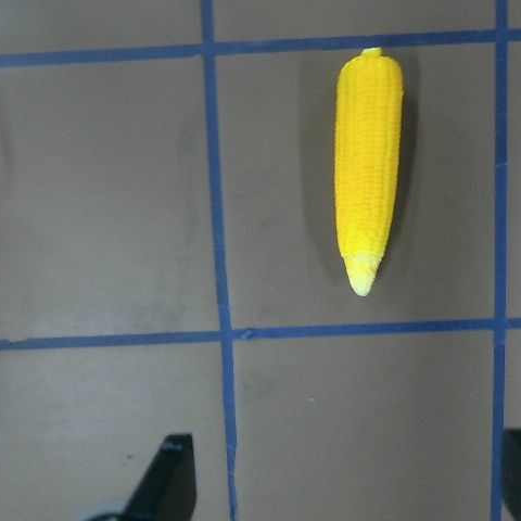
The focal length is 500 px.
* **the cob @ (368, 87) depth (from camera):** 36 cm
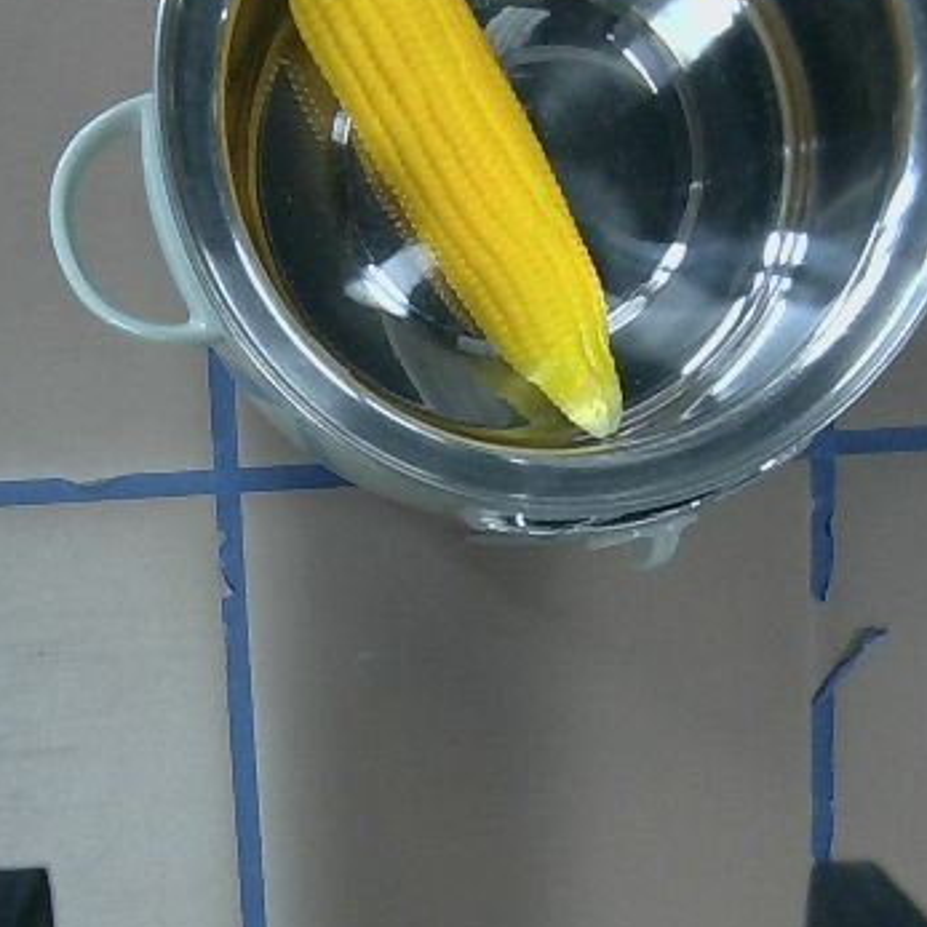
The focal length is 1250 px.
* **the cob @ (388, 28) depth (from camera):** 39 cm
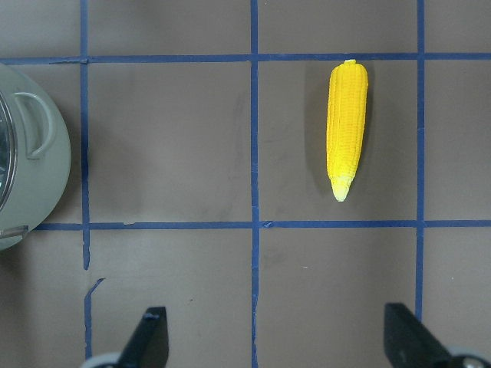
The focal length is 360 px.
* **the cob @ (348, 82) depth (from camera):** 46 cm
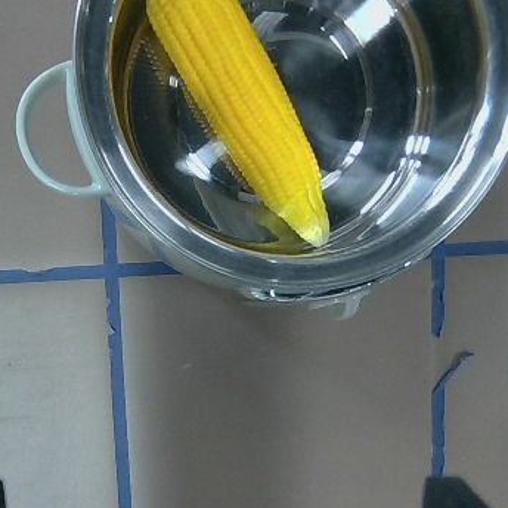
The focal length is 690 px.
* **the cob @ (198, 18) depth (from camera):** 40 cm
